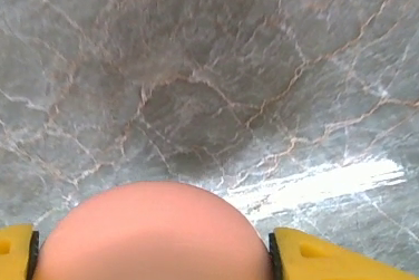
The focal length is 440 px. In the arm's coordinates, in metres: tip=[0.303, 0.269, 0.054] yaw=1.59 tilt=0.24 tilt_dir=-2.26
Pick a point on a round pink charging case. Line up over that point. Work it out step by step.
Round pink charging case: at (150, 264)
Where the gripper would land: (162, 251)
Gap right in the image ≈ 0.001 m
Gap up in the image ≈ 0.012 m, ignoring height (the point only appears below the landing spot because of the viewpoint)
Image right, in the arm's axes = (cos(yaw), sin(yaw)) = (cos(1.59), sin(1.59)) = (-0.019, 1.000)
Image up, in the arm's axes = (-sin(yaw), cos(yaw)) = (-1.000, -0.019)
Move = gap right × image right + gap up × image up = 0.001 × (-0.019, 1.000) + 0.012 × (-1.000, -0.019) = (-0.012, 0.001) m
New position = tip + move = (0.303, 0.269) + (-0.012, 0.001) = (0.291, 0.270) m
Distance to move = √((-0.012)² + 0.001²) = 0.012 m
Lined up before the move (within 0.02 m)? 0.012 < 0.02, so yes
